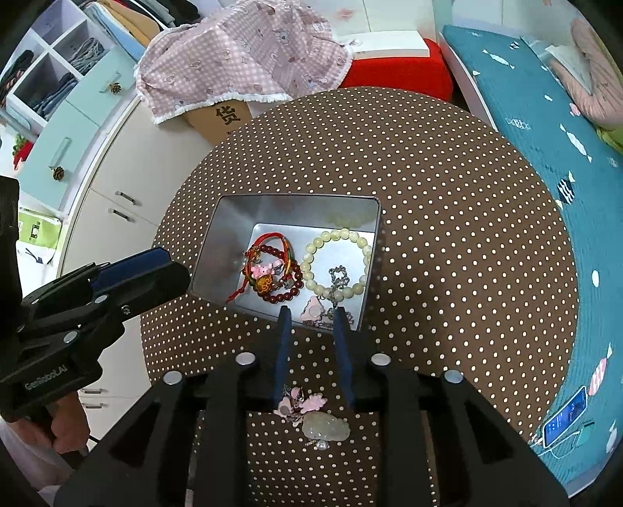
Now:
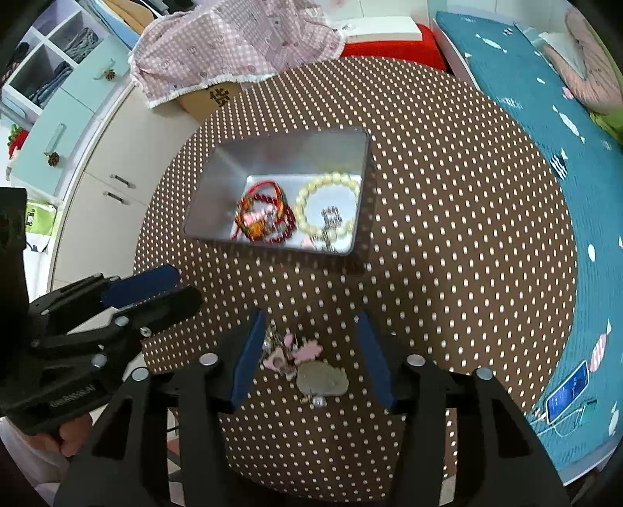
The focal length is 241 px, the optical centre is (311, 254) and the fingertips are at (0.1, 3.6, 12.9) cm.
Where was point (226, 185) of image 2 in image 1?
[232, 234]
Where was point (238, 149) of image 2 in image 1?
[244, 200]
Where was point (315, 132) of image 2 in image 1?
[324, 193]
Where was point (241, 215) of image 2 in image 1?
[248, 266]
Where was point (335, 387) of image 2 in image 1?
[337, 434]
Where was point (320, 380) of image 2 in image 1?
[323, 428]
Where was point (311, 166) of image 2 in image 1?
[319, 219]
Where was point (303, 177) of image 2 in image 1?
[310, 229]
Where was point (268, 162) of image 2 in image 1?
[275, 212]
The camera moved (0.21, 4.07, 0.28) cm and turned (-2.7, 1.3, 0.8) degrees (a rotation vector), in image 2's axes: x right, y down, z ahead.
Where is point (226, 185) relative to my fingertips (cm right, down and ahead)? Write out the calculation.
Match in image 1: (232, 234)
Lens distortion: too large to triangulate
Depth ≈ 21.7 cm
Right of the camera ≈ -8.3 cm
Down from the camera ≈ -6.8 cm
Offset = (right, down, depth) − fingertips = (-8.3, -6.8, 21.7) − (0.1, 3.6, 12.9) = (-8.4, -10.4, 8.8) cm
If I closed now, would that point be between the fingertips? no
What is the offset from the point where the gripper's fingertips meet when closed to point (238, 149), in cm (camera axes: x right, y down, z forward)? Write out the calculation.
Match in image 1: (244, 200)
Lens distortion: too large to triangulate
Depth ≈ 19.7 cm
Right of the camera ≈ -6.6 cm
Down from the camera ≈ -9.5 cm
Offset = (right, down, depth) − fingertips = (-6.6, -9.5, 19.7) − (0.1, 3.6, 12.9) = (-6.7, -13.1, 6.8) cm
If I closed now, would that point be between the fingertips? no
